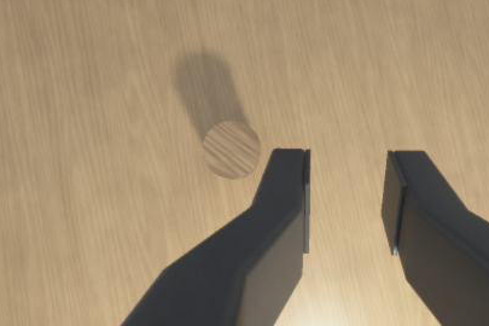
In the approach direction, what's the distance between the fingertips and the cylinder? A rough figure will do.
Approximately 222 mm
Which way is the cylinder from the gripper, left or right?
Left
